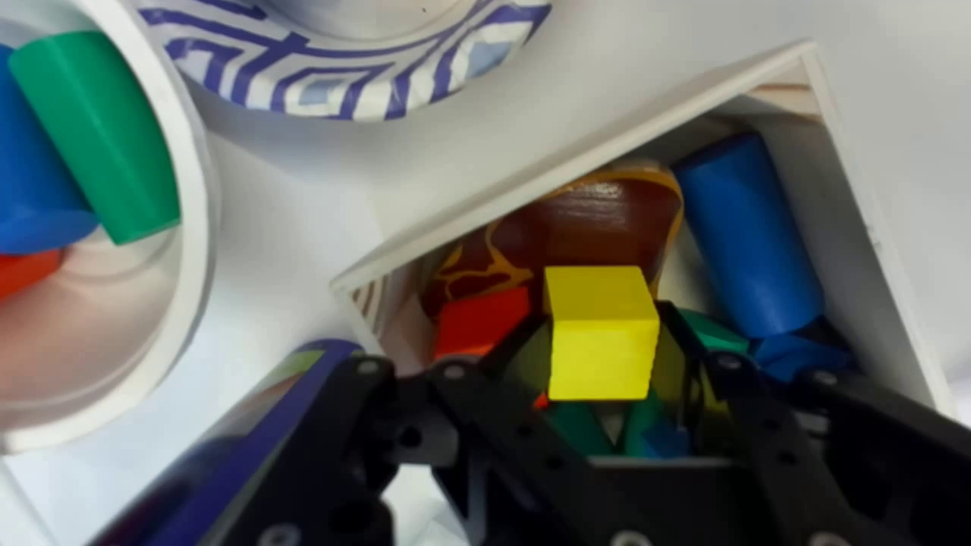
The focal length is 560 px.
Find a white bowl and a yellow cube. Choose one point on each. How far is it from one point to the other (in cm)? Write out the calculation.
White bowl: at (198, 228), depth: about 14.7 cm
Yellow cube: at (603, 334), depth: about 15.1 cm
Difference across the image: about 11.1 cm
Depth difference = 15.1 - 14.7 = 0.4 cm
Straight-line distance = sqrt(difference across the image^2 + depth difference^2) = sqrt(11.1^2 + 0.4^2) = 11.1 cm
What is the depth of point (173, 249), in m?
0.204
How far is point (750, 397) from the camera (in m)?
0.106
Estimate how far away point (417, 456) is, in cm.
10.0
